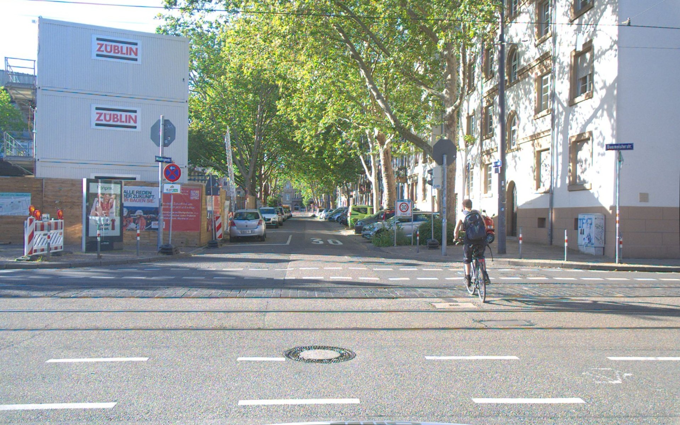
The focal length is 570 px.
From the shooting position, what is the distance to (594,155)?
20.6m

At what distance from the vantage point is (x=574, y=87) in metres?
22.3

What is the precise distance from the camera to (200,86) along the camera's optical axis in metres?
60.8

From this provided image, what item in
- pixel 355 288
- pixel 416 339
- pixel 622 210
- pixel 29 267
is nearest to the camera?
pixel 416 339

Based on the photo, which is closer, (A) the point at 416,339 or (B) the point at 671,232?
(A) the point at 416,339

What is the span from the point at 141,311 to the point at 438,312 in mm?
4649

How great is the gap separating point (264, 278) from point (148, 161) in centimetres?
1392

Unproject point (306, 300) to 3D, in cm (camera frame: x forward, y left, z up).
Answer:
(1007, 68, -154)

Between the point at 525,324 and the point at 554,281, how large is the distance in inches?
223

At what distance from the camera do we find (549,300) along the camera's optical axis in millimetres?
10219

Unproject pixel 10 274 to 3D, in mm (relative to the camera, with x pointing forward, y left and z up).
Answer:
(13903, 8139, -1523)

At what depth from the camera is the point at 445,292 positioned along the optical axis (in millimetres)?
11435

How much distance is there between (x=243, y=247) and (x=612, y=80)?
49.5 ft

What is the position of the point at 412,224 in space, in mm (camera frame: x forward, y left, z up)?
(28008, -3249, -728)

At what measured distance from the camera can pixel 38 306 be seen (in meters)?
9.13

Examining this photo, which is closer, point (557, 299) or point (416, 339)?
point (416, 339)

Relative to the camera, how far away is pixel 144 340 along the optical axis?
6725 millimetres

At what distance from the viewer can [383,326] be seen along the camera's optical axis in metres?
7.88

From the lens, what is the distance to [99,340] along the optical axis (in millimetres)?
6735

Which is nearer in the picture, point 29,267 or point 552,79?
point 29,267

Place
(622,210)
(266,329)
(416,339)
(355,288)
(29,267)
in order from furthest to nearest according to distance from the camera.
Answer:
(622,210)
(29,267)
(355,288)
(266,329)
(416,339)

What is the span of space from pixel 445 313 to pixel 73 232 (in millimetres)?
18519

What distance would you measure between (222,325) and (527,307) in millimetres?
5105
